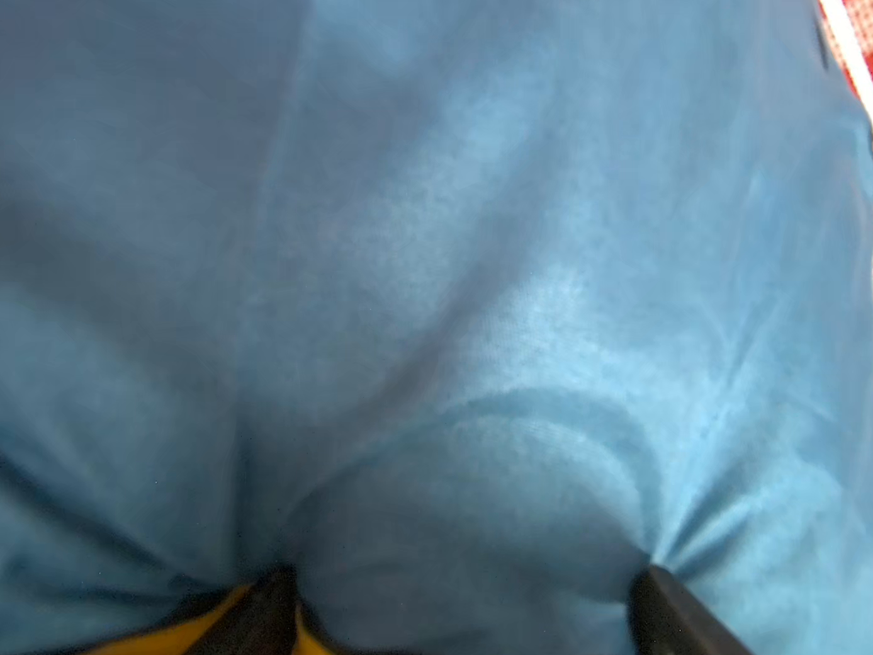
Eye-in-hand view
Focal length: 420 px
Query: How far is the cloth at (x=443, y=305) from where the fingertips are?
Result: Distance is 0.06 m.
